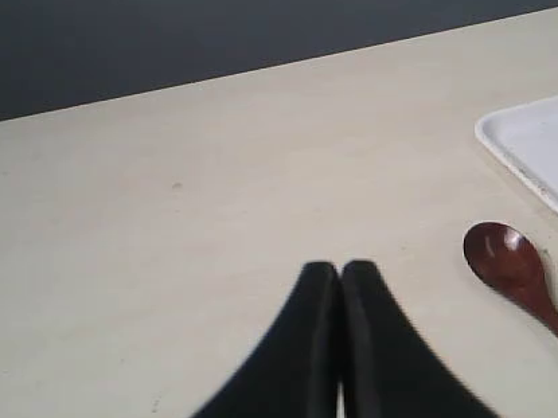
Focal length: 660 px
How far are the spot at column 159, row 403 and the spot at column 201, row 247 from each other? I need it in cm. 12.4
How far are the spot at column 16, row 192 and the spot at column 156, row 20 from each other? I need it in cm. 39.2
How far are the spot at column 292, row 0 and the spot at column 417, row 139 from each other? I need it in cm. 42.7
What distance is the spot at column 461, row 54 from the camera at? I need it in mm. 648
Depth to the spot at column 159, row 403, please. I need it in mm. 364
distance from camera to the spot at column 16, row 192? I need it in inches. 22.2
